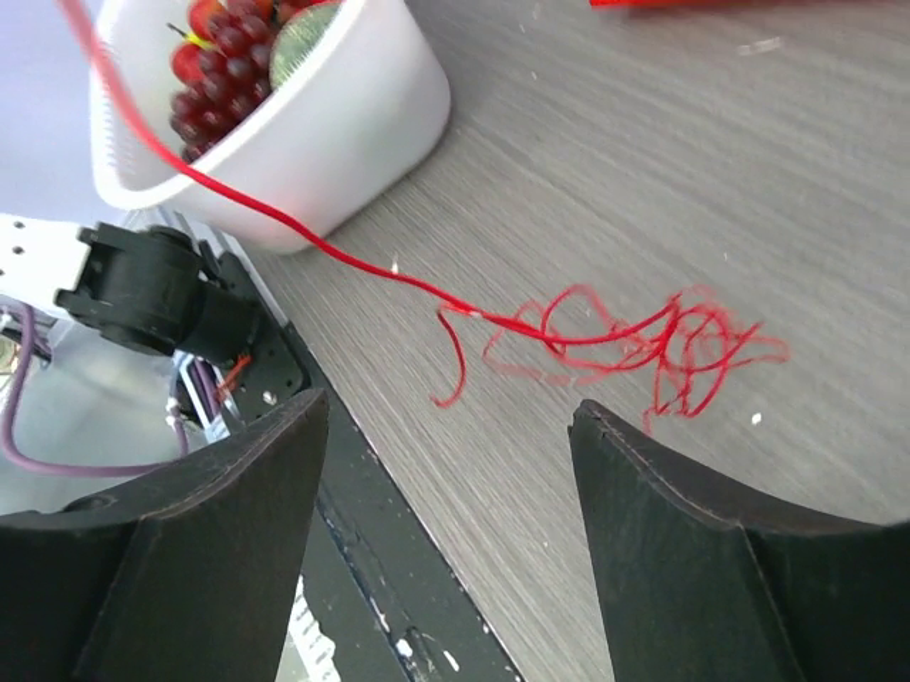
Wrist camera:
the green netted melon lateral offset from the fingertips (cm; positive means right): -11
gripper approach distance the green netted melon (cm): 33
